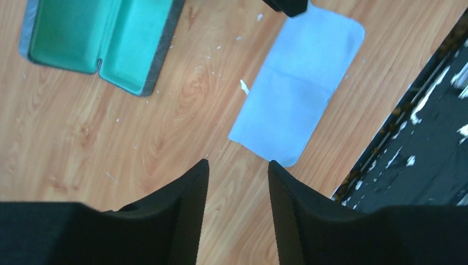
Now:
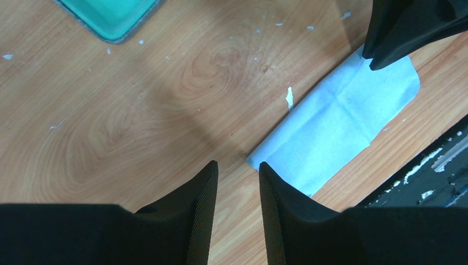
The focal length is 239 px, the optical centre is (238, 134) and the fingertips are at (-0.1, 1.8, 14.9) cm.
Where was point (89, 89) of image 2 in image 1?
[144, 123]
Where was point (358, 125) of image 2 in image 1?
[312, 84]
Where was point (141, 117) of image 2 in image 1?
[167, 130]
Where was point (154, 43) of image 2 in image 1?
[163, 89]
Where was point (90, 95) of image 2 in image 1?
[145, 126]
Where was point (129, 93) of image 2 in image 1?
[159, 118]
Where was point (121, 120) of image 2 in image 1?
[159, 135]
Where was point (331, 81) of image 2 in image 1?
[267, 60]
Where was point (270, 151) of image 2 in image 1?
[244, 127]
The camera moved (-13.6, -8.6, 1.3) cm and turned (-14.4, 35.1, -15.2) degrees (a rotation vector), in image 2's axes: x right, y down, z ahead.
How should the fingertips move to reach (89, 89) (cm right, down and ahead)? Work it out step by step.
Match in image 1: (144, 123)
Lens distortion: small
Without the rotation = (144, 123) rotated by (14.4, -35.1, 15.2) degrees = (-121, -48)
Disparity in x = -121 - 89 = -210 px
Pixels from centre = -121 - 238 = -359 px
Depth = (focal length · move right - pixels from centre · move ahead) / disparity = (239 · (-13.6) - (-359) · 1.3) / (-210) = (-3250.4 - (-466.7)) / (-210) = -2783.7 / (-210) = 13.3 cm
Right of the camera = (x - centre x) · depth / focal length = (89 - 238) · 13.3 / 239 = -8.3 cm
Down from the camera = (y - centre y) · depth / focal length = (89 - 134) · 13.3 / 239 = -2.5 cm
Offset = (right, down, depth) - fingertips = (-8.3, -2.5, 13.3) - (-0.1, 1.8, 14.9) = (-8.2, -4.3, -1.6) cm
Between the fingers? no
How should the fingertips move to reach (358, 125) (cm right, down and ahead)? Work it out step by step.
Match in image 1: (312, 84)
Lens distortion: small
Without the rotation = (312, 84) rotated by (14.4, -35.1, 15.2) degrees = (182, 19)
Disparity in x = 182 - 358 = -176 px
Pixels from centre = 182 - 238 = -56 px
Depth = (focal length · move right - pixels from centre · move ahead) / disparity = (239 · (-13.6) - (-56) · 1.3) / (-176) = (-3250.4 - (-72.8)) / (-176) = -3177.6 / (-176) = 18.1 cm
Right of the camera = (x - centre x) · depth / focal length = (358 - 238) · 18.1 / 239 = 9.1 cm
Down from the camera = (y - centre y) · depth / focal length = (125 - 134) · 18.1 / 239 = -0.7 cm
Offset = (right, down, depth) - fingertips = (9.1, -0.7, 18.1) - (-0.1, 1.8, 14.9) = (9.2, -2.5, 3.2) cm
Between the fingers? no
